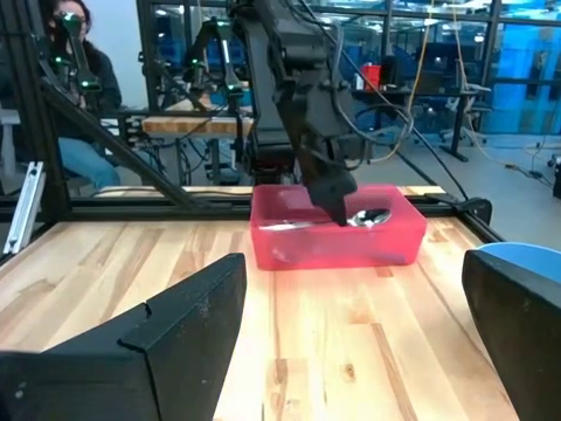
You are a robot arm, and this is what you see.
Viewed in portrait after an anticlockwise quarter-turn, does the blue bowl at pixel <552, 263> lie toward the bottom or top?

top

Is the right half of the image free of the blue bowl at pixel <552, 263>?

no

